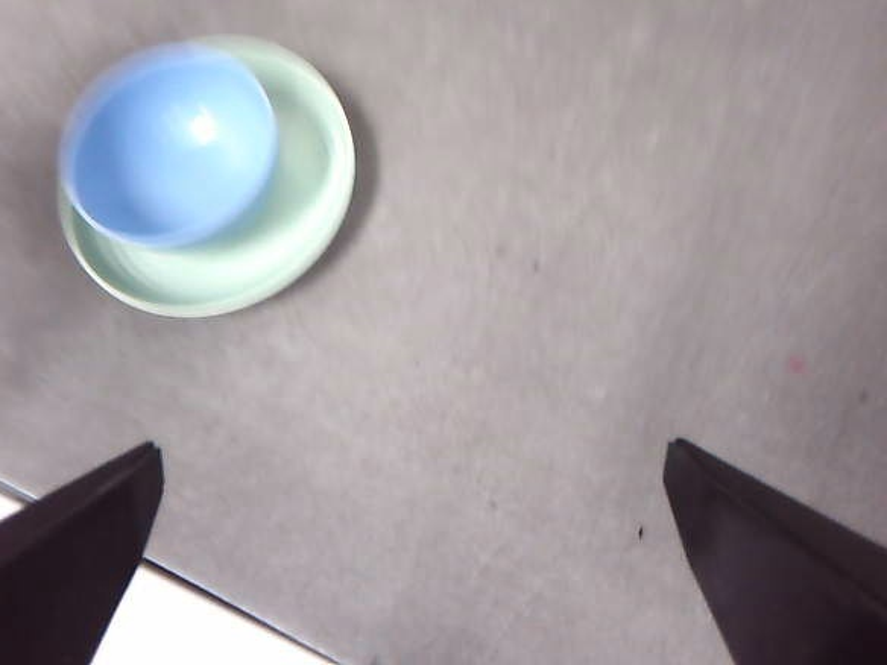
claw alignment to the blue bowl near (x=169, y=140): Left: 16.8 cm and up: 0.2 cm
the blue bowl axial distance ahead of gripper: 37.8 cm
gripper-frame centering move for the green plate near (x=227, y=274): Left: 12.2 cm and down: 7.5 cm
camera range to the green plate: 44.9 cm
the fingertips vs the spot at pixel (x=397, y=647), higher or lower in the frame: Higher
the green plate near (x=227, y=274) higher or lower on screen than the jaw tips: Higher
